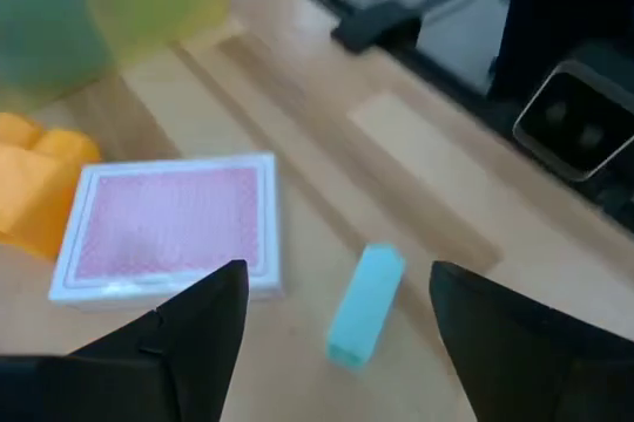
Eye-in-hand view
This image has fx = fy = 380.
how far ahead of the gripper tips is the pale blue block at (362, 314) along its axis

around 1.5 centimetres

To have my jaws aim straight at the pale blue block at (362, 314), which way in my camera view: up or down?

down

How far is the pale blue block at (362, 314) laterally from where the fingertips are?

right 0.8 centimetres

